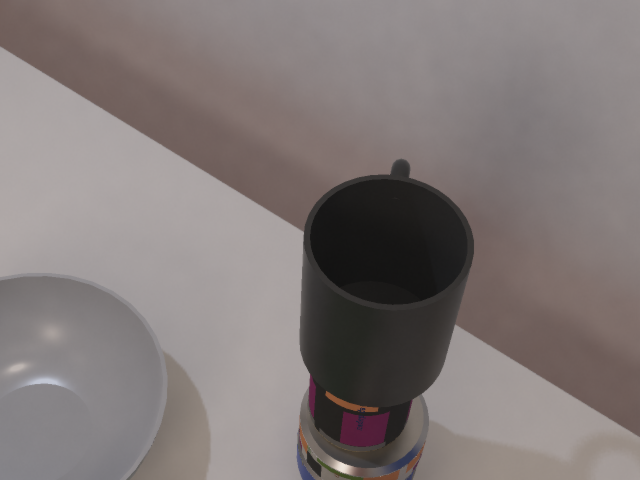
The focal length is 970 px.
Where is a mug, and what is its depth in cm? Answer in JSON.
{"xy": [382, 263], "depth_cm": 52.9}
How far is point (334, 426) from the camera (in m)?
0.594
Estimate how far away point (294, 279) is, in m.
0.781
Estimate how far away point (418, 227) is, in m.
0.496
